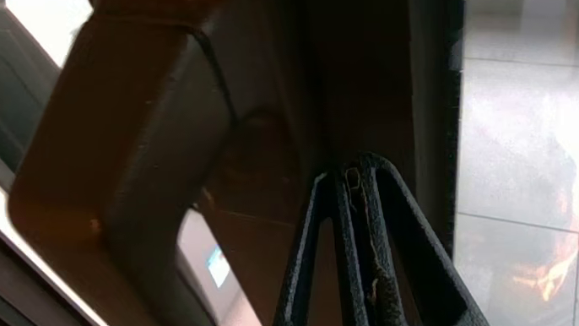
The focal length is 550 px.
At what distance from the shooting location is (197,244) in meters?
1.031

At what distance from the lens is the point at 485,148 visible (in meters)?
1.400

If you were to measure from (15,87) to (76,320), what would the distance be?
0.350 m

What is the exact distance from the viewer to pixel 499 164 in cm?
135.6

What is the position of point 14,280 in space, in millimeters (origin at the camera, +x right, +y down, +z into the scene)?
(-348, 150, 685)

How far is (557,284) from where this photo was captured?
111.1 centimetres

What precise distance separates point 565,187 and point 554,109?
273mm

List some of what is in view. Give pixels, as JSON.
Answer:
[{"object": "handle", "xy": [125, 133]}]

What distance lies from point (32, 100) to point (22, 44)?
0.114 m

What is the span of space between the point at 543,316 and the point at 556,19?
3.312 ft

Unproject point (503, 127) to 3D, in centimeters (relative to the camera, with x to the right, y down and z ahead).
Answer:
(58.1, -9.7, 143.4)

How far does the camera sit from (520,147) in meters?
1.377

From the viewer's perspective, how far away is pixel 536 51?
62.83 inches

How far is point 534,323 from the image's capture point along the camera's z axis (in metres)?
1.069

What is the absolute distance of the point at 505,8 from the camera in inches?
68.69
